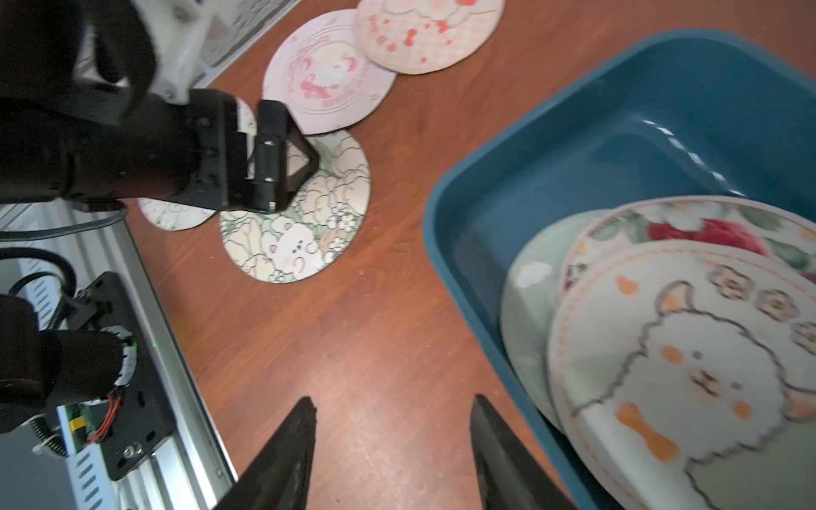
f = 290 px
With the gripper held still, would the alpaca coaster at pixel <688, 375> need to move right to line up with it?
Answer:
no
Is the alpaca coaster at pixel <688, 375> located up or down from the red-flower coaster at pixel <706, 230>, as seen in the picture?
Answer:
down
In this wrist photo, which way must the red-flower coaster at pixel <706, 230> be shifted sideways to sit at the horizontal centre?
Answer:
left
